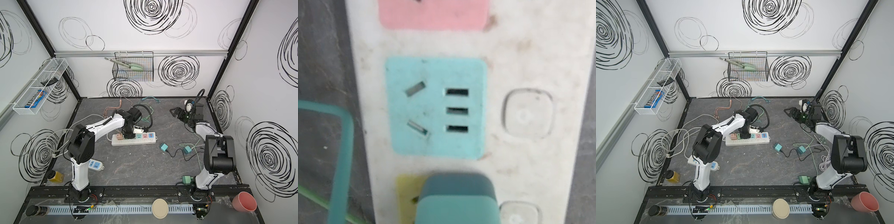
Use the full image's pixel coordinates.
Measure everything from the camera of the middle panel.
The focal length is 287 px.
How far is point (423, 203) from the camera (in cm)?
9.1
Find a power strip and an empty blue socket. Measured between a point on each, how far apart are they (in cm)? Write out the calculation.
Power strip: pixel (561, 58), depth ≈ 8.8 cm
Empty blue socket: pixel (435, 107), depth ≈ 9.8 cm
Offset across the image ≈ 4.2 cm
Depth offset = 9.8 − 8.8 = 1.0 cm
Total distance = √(offset across the image² + depth offset²) = √(4.2² + 1.0²) = 4.3 cm
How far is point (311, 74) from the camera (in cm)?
13.2
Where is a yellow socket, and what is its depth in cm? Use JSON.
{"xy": [405, 210], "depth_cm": 11.6}
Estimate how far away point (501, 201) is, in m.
0.110
